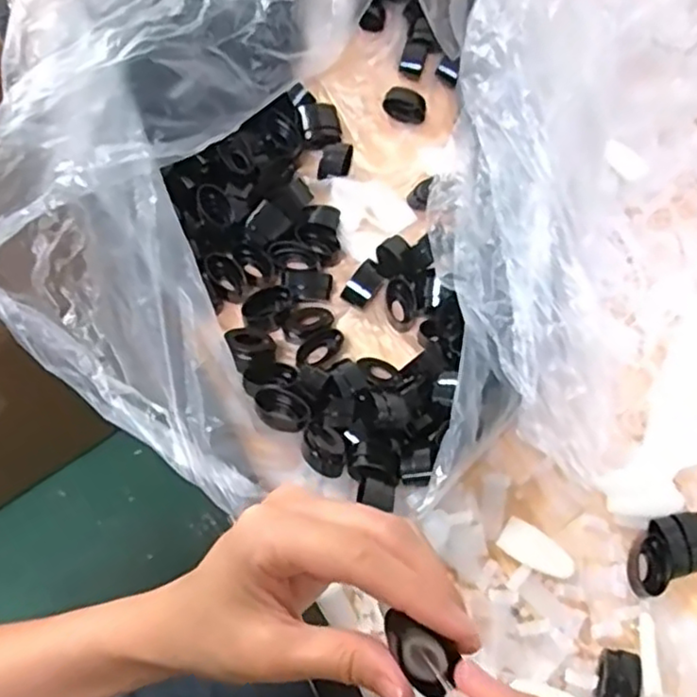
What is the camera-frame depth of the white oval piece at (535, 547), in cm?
39.2
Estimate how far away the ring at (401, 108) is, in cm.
51.8
